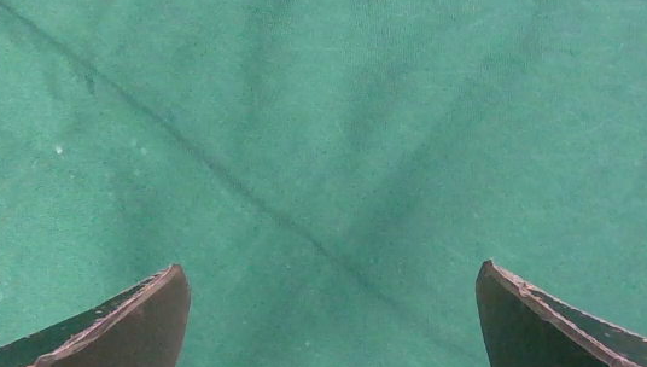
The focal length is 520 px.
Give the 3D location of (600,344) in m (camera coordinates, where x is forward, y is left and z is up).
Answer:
(0.085, -0.047, -0.027)

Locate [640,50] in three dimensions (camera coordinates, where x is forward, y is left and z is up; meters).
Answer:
(0.299, -0.182, 0.077)

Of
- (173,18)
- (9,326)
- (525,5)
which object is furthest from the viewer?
(525,5)

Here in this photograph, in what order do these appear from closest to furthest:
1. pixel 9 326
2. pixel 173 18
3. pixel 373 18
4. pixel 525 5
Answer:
pixel 9 326 < pixel 173 18 < pixel 373 18 < pixel 525 5

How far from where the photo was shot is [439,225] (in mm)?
257

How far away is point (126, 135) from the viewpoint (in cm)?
21.8

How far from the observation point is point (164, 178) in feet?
0.72

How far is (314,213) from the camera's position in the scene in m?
0.24

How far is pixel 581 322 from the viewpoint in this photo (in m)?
0.10

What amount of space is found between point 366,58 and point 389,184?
0.06 m

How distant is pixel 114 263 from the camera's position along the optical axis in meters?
0.21

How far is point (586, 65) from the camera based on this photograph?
0.943 feet

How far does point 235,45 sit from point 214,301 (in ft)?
0.37

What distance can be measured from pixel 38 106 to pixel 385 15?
15.7cm

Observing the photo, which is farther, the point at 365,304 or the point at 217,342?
the point at 365,304

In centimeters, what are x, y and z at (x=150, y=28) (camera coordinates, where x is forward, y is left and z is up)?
(22.2, 7.2, 6.4)

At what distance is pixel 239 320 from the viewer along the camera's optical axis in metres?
0.23

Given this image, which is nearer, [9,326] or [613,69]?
[9,326]

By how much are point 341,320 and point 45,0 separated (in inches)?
7.15

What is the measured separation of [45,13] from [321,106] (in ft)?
0.39

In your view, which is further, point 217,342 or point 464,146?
point 464,146

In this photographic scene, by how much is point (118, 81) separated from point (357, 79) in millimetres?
104

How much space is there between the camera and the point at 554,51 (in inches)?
11.09
